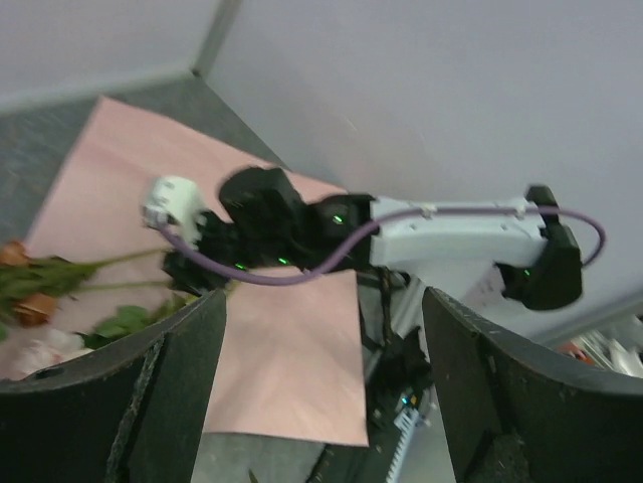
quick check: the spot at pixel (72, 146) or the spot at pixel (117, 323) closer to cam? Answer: the spot at pixel (117, 323)
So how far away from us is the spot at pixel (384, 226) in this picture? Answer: 39.8 cm
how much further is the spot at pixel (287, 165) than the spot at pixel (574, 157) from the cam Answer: 28.5 cm
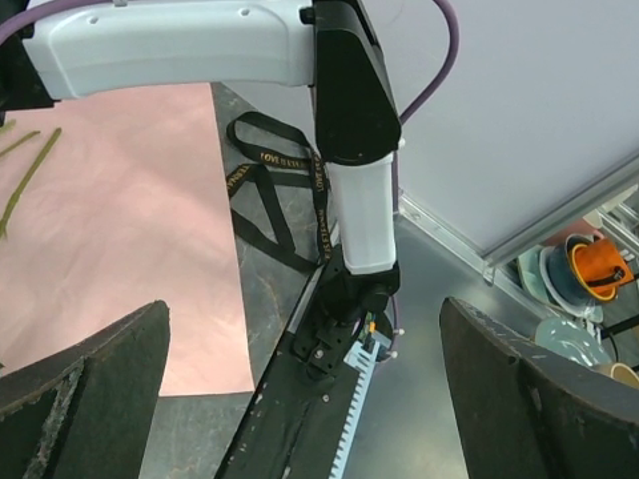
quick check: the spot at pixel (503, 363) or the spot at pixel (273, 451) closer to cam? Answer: the spot at pixel (503, 363)
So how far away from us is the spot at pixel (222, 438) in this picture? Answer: 53.9 cm
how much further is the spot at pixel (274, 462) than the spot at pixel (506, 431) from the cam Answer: 45.5 cm
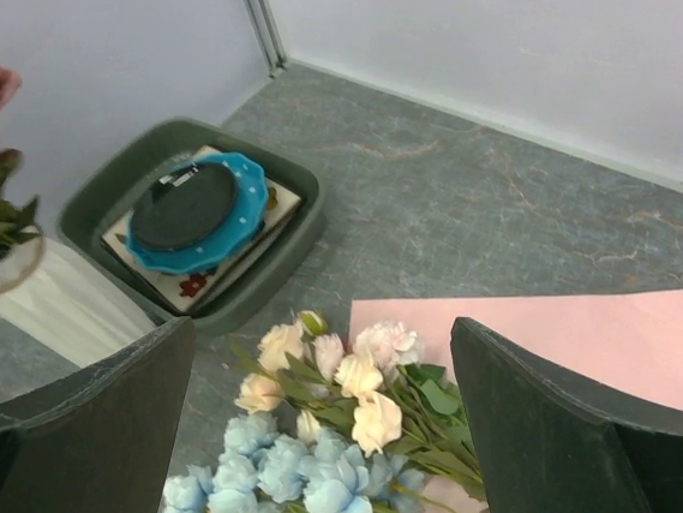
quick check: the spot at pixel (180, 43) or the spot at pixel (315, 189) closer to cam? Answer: the spot at pixel (315, 189)
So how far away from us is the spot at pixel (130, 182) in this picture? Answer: 70.9 cm
